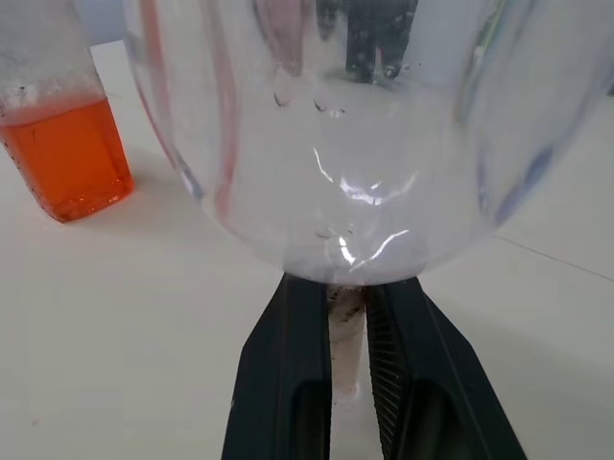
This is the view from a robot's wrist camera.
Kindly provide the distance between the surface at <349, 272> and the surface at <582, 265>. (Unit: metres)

0.174 m

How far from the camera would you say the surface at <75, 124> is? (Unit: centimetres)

21.5 cm

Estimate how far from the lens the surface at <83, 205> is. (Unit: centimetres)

22.9 cm

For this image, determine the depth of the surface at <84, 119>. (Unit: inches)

8.5 in

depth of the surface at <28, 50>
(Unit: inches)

7.4 in

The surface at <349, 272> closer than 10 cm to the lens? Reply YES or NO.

YES

